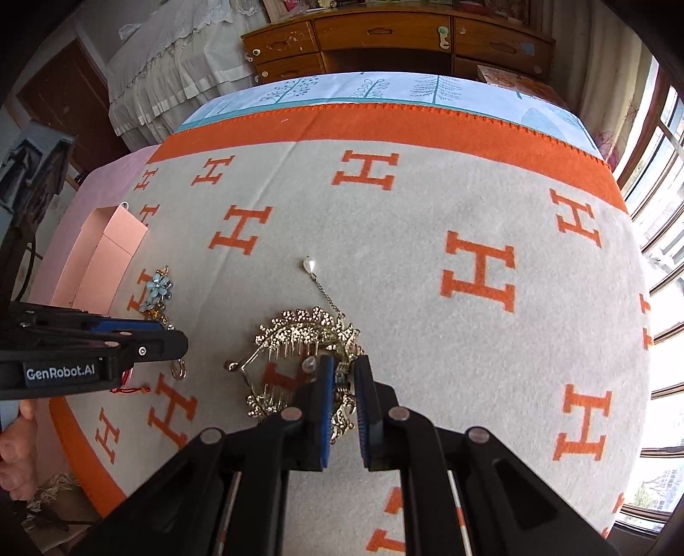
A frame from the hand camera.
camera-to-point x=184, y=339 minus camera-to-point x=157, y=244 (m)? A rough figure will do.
around -0.07 m
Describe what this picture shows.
A black gripper reaches toward an ornate gold-toned piece of jewelry on a grey and orange blanket with an H pattern, with a pink box and another gripper to the left and a wooden dresser in the background.
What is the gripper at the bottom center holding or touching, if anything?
Its jaws are at an ornate gold-toned piece of jewelry and appear to be gripping it.
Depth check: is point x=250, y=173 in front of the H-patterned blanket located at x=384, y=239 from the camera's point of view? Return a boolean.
false
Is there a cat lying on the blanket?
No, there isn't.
